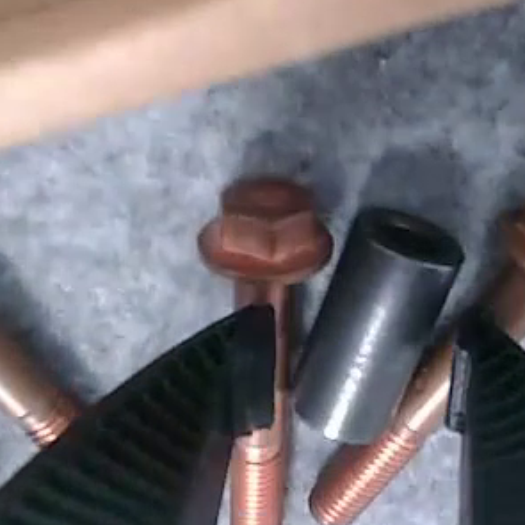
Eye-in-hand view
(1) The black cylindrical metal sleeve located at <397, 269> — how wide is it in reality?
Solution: 1.7 centimeters
